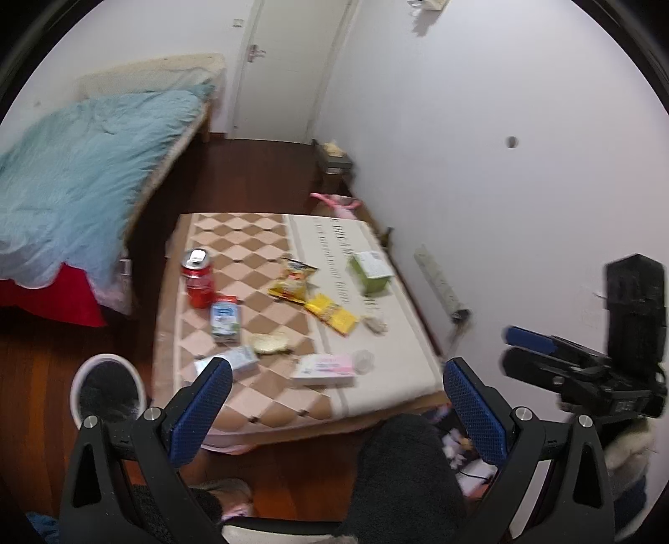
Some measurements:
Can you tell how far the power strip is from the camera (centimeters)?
104.4

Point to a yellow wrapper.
333,314

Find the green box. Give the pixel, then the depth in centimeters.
370,272, 58.5 cm

